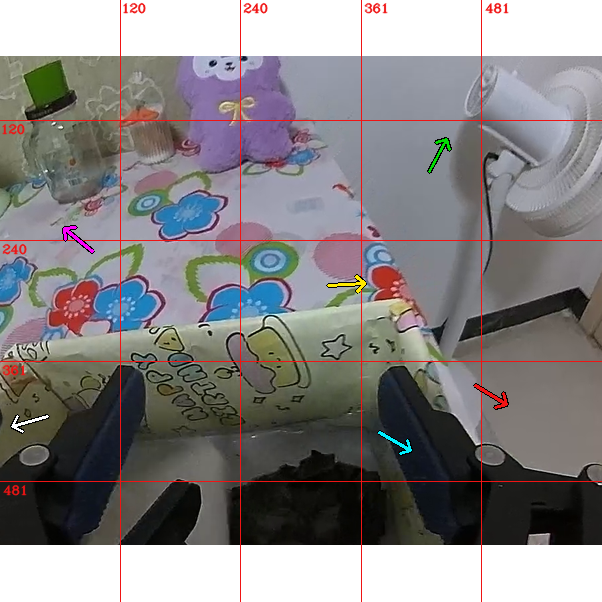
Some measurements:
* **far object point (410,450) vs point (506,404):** point (506,404)
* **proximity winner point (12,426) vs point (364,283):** point (12,426)
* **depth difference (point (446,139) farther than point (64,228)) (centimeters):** 25
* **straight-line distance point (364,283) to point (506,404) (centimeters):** 92
